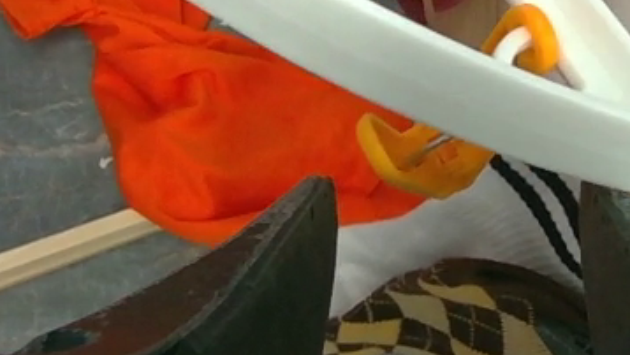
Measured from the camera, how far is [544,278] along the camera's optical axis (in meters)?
0.242

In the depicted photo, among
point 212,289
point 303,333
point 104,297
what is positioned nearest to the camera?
point 212,289

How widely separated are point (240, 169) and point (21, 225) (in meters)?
0.160

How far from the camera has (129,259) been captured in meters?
0.593

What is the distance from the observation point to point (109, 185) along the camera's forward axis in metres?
0.609

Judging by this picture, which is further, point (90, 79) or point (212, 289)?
point (90, 79)

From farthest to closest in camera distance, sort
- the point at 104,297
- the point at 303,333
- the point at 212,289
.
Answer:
1. the point at 104,297
2. the point at 303,333
3. the point at 212,289

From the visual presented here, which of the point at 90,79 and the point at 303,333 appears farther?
the point at 90,79

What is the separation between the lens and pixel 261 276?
0.099m

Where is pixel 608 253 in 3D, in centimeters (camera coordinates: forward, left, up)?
(11.2, -4.5, -1.2)

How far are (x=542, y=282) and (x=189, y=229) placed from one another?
1.116 ft

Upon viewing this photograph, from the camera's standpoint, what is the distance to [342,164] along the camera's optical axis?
1.937 feet

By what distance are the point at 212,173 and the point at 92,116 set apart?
0.424ft

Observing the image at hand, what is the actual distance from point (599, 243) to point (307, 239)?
4.7 centimetres

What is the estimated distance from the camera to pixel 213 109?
0.586 m

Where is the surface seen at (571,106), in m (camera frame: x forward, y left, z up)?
(0.103, -0.036, 0.010)

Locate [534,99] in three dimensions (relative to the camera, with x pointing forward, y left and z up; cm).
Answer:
(10.2, -3.0, 1.1)

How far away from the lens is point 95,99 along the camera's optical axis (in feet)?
2.013

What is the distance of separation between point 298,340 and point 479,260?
6.10 inches

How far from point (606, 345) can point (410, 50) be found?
57mm

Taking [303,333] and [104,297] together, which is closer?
[303,333]

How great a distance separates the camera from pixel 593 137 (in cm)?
10.6

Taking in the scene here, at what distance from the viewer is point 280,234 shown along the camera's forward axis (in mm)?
113
